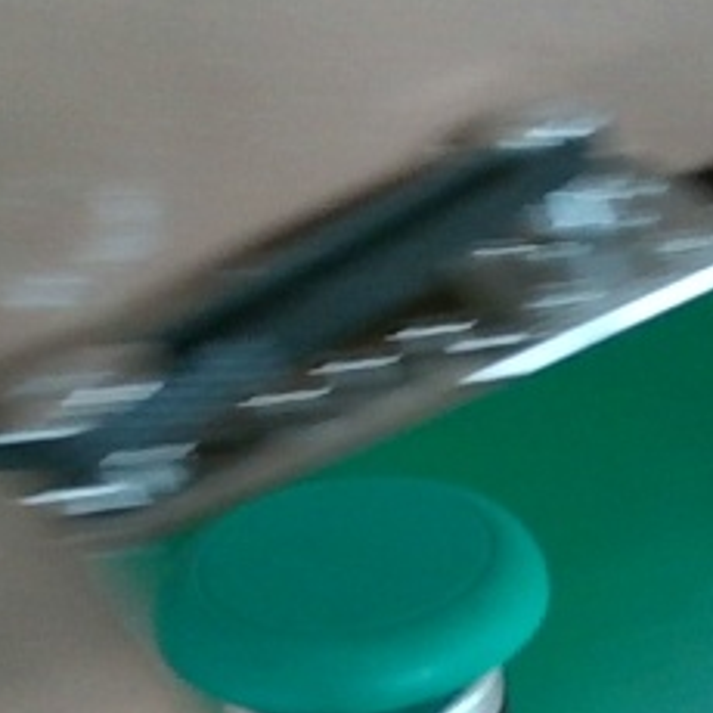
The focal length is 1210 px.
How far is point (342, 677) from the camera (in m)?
0.103
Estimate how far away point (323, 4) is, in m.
0.241
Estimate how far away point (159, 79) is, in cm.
23.9
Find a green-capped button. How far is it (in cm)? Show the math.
Position in the image: (358, 596)
Edge pixels: (159, 599), (547, 599)
Size in the image = 547 - 159 = 388 px
Real size ≈ 3.6 cm
Distance from the camera = focal length × real size / size in the image = 1210 × 3.6 / 388 = 11.2 cm
